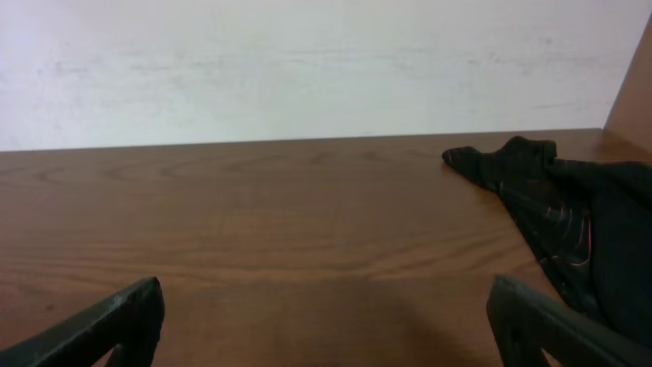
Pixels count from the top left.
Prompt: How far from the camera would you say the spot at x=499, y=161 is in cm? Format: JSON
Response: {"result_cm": 50.1}

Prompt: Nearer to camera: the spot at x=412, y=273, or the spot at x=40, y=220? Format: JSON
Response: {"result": "spot at x=412, y=273"}

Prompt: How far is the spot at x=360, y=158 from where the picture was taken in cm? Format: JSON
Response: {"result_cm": 54.5}

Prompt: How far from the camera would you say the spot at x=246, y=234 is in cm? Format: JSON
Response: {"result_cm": 38.7}

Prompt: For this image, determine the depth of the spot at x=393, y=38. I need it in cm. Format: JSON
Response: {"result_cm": 52.2}

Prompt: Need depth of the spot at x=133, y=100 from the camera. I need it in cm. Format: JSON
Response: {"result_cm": 56.0}

